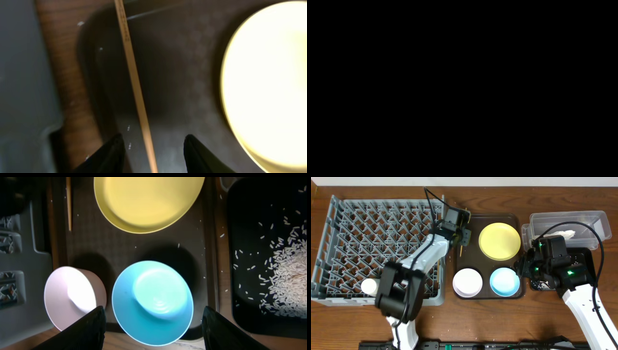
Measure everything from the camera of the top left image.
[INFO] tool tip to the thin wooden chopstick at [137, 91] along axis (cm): 7
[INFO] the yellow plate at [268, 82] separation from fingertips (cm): 15
